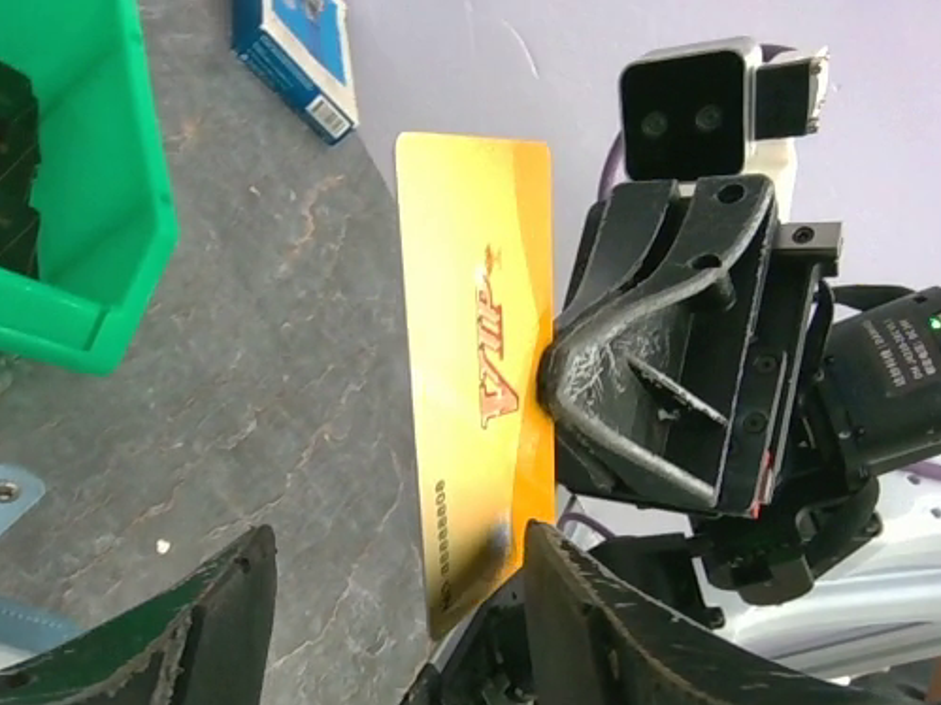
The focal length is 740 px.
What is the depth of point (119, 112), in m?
0.317
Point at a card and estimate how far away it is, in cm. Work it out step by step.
Location: (474, 195)
Opposite edges: (472, 138), (486, 598)
Size in pixels = √((486 − 472)² + (598 − 138)²) = 460 px
Real size ≈ 8.5 cm
Depth = focal length × real size ÷ size in pixels = 740 × 8.5 ÷ 460 = 13.7 cm
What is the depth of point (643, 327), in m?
0.186
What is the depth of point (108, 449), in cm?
32.7
